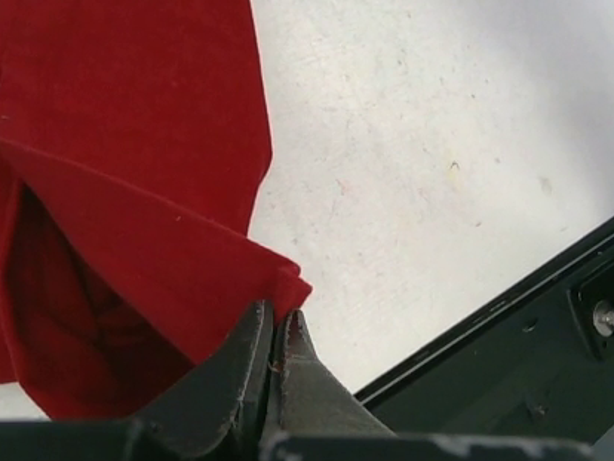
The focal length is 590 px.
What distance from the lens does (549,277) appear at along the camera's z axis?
48.1 cm

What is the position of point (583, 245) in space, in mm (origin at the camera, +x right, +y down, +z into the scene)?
(239, 13, 506)

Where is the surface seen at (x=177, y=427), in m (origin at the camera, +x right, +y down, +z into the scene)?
(-0.016, 0.025, 0.072)

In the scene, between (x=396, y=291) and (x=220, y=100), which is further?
(x=396, y=291)

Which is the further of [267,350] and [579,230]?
[579,230]

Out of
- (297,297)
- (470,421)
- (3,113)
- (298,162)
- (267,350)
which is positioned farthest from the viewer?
(470,421)

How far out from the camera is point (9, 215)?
0.919 feet

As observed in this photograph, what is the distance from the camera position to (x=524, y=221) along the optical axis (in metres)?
0.472

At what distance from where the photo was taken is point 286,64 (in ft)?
1.255

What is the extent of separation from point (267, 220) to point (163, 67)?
0.353 feet

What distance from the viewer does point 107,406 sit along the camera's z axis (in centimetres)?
29.8

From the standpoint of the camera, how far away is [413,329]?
406mm

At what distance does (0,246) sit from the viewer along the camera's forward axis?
277 mm

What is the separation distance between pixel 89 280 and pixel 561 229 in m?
0.381

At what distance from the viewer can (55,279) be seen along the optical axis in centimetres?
29.1

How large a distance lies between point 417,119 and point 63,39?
0.800 ft

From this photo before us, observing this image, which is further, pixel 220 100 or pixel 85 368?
pixel 220 100

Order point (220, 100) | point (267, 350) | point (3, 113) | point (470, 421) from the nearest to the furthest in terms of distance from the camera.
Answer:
1. point (267, 350)
2. point (3, 113)
3. point (220, 100)
4. point (470, 421)

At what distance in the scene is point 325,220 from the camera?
1.253ft

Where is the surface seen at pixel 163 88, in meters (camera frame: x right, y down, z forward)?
(-0.081, -0.080, 0.331)

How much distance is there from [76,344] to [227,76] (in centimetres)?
17.7

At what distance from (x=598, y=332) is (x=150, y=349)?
0.378 m

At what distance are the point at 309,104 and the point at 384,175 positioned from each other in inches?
2.86
